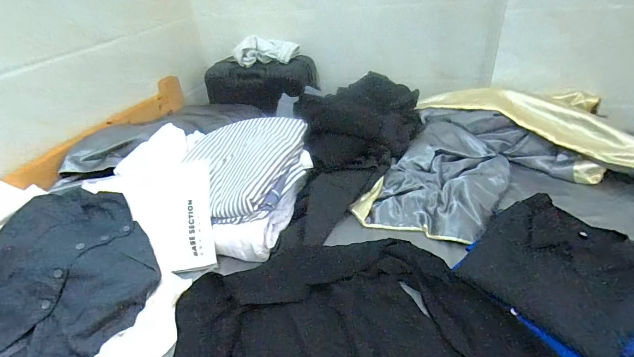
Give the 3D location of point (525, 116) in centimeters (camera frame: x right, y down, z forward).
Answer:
(61.0, -18.1, 99.2)

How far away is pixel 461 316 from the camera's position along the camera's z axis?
2.000 ft

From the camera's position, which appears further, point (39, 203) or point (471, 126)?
point (471, 126)

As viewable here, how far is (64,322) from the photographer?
63.8 cm

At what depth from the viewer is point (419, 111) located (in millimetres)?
1189

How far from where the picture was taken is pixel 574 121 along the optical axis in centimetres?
95.9

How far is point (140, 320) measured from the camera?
0.652 meters

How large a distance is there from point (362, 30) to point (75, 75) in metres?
1.178

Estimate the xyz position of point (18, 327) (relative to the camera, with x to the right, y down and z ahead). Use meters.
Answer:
(-0.564, 0.282, 0.641)

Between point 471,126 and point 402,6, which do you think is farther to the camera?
point 402,6

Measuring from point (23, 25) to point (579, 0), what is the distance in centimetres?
175.5

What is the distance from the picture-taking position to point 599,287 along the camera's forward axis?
1.879ft

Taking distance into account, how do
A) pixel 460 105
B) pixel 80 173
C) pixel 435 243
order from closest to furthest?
pixel 435 243 → pixel 80 173 → pixel 460 105

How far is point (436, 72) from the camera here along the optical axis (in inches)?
59.16

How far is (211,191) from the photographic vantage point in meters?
0.817

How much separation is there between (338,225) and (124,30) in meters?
1.165

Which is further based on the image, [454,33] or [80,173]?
[454,33]

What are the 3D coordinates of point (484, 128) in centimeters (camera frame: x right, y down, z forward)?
(51.4, -15.5, 104.3)

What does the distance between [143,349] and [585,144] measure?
117.5 centimetres

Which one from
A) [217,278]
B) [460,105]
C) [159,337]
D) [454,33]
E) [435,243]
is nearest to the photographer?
[159,337]

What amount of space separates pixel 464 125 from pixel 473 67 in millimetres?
464

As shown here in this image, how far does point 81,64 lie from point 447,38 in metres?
1.398

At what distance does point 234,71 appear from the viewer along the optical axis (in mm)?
1485
